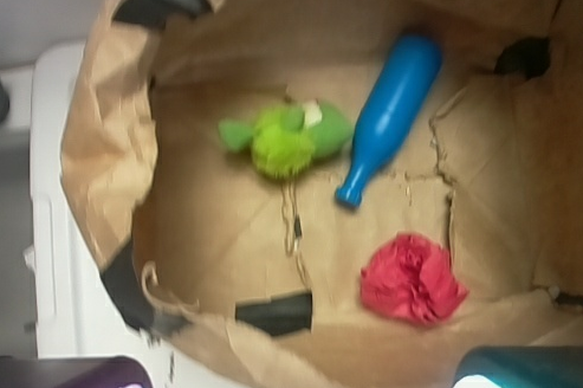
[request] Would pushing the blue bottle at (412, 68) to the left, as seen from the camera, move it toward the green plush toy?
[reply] Yes
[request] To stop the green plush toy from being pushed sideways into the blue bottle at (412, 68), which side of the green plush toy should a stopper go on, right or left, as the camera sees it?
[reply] Right
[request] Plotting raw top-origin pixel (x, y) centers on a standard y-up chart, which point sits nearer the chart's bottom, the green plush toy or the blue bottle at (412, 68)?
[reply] The blue bottle
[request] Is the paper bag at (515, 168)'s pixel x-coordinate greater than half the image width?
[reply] Yes
